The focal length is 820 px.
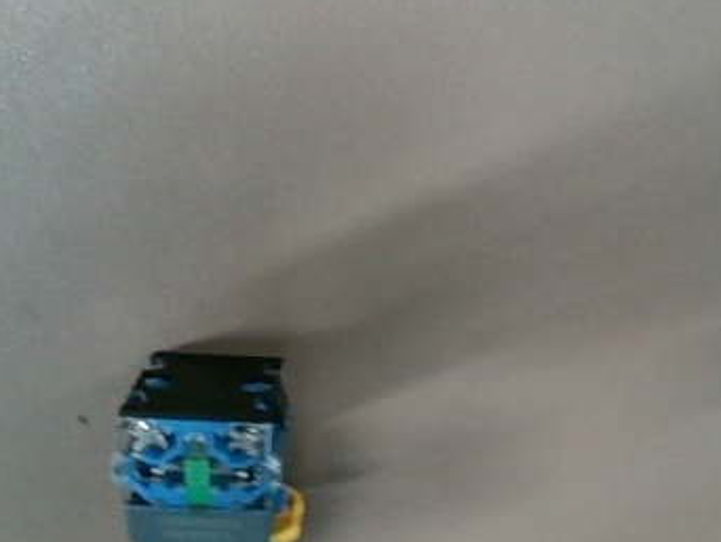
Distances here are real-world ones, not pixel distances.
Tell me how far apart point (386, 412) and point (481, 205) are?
58mm

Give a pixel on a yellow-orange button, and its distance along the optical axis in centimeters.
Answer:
(205, 517), 18.4 centimeters

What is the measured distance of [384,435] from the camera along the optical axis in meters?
0.206

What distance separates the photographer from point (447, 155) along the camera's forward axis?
0.579ft

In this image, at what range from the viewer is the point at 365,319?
0.634 ft

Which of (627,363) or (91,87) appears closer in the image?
(91,87)

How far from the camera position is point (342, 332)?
195 mm

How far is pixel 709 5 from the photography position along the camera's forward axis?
16.3 centimetres

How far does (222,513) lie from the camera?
0.601 feet

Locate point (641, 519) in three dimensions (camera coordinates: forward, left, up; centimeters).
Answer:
(21.5, -7.5, -6.6)

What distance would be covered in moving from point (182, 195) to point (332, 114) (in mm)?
38

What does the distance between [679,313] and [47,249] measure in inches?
5.79

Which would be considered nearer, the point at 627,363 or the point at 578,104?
the point at 578,104

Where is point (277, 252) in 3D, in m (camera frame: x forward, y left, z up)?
(0.187, 0.019, 0.004)

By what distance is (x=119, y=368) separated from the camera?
20.0 centimetres

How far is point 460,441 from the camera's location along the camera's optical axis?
206mm

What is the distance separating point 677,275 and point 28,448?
0.544 ft
